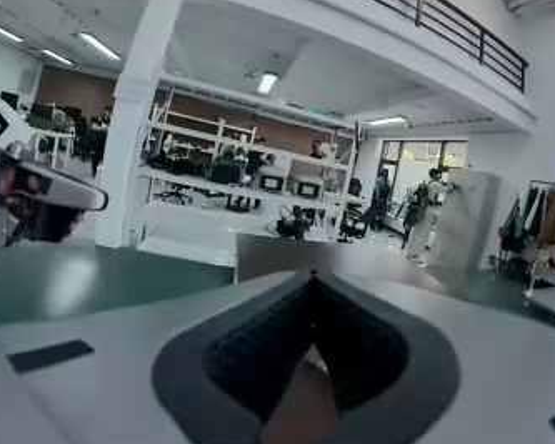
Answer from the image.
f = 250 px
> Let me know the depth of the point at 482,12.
2.34 meters
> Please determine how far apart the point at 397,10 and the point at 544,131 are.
3.35 meters
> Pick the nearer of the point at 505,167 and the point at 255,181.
The point at 255,181
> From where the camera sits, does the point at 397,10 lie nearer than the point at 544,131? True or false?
True
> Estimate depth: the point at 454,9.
2.13 meters
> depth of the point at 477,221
3.77 meters
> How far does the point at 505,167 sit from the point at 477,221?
1.17 meters
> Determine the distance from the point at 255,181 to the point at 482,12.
4.69 meters
